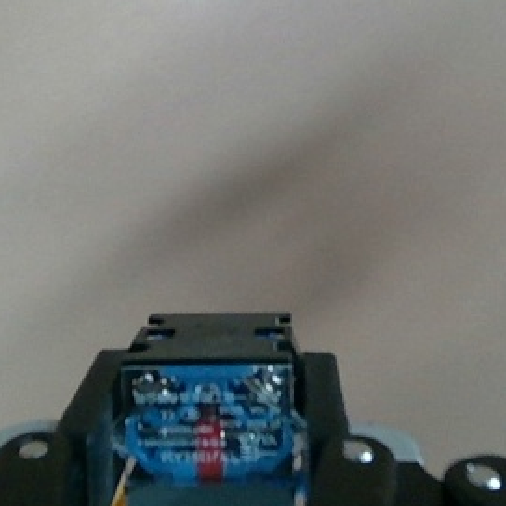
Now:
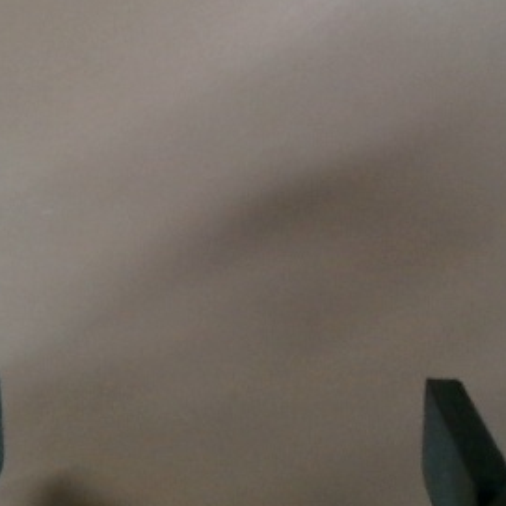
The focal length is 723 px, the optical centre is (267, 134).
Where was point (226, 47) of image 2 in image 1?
[7, 85]
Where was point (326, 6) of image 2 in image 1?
[107, 28]
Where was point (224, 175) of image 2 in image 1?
[28, 222]
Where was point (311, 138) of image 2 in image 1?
[115, 170]
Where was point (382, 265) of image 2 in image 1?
[211, 292]
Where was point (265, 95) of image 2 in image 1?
[58, 131]
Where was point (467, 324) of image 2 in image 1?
[308, 340]
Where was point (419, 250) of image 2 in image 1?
[246, 271]
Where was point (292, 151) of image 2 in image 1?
[97, 187]
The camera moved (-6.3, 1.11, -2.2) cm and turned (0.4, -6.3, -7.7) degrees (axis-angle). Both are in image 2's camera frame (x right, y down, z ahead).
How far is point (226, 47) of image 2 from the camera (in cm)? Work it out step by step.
In image 1: (7, 85)
Lens distortion: small
Without the rotation = (7, 85) rotated by (-0.4, 6.3, 7.7) degrees = (102, 63)
Shift in x = 102 − 226 = -124 px
Pixels from centre = 102 − 267 = -165 px
Depth = (focal length × move right − pixels from centre × move ahead) / shift = (723 × (-6.3) − (-165) × (-2.2)) / (-124) = (-4554.9 − 363) / (-124) = -4917.9 / (-124) = 39.7 cm
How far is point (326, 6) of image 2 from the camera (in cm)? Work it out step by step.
In image 1: (107, 28)
Lens distortion: small
Without the rotation = (107, 28) rotated by (-0.4, 6.3, 7.7) degrees = (204, 20)
Shift in x = 204 − 326 = -122 px
Pixels from centre = 204 − 267 = -63 px
Depth = (focal length × move right − pixels from centre × move ahead) / shift = (723 × (-6.3) − (-63) × (-2.2)) / (-122) = (-4554.9 − 138.6) / (-122) = -4693.5 / (-122) = 38.5 cm
